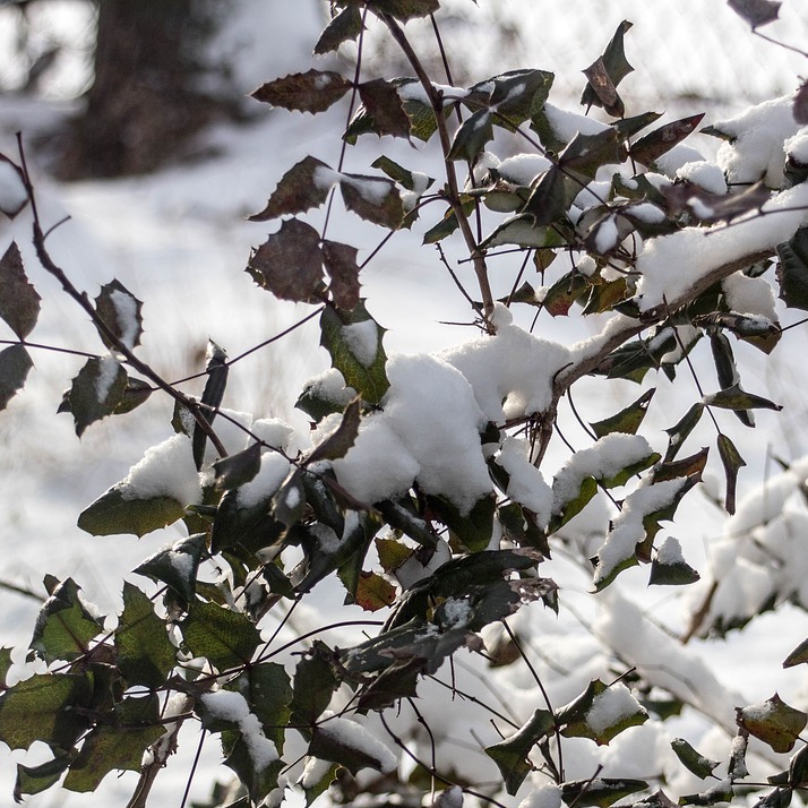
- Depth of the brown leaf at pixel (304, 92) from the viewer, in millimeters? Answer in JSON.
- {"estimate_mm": 729}
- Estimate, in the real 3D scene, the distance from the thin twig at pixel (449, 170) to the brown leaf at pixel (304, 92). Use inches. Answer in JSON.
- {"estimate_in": 3.5}
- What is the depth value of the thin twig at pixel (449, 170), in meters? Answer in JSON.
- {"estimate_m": 0.788}
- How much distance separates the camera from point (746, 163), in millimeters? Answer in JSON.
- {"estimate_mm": 825}
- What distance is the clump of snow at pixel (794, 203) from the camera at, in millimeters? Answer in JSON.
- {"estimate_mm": 787}
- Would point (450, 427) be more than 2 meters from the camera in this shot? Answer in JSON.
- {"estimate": false}
